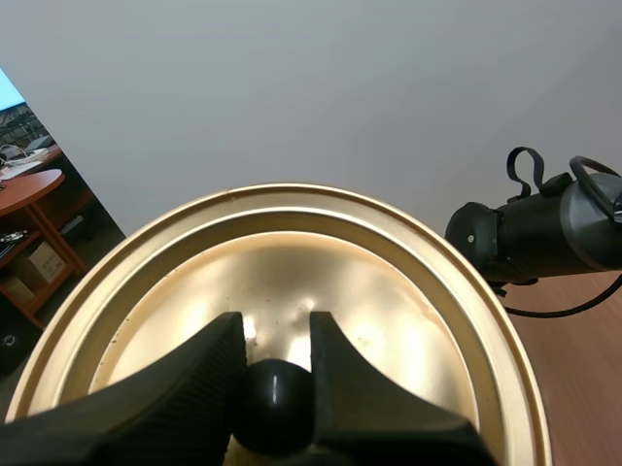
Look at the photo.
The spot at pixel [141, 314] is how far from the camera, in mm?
Its depth is about 146 millimeters.
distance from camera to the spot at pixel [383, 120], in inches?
The camera is 20.0 inches from the spot at pixel [383, 120].
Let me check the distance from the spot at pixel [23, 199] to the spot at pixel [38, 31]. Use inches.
About 56.5 inches.
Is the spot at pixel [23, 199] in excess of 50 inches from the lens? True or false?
true
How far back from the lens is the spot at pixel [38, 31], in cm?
46.5 centimeters.
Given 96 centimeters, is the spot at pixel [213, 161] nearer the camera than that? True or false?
true
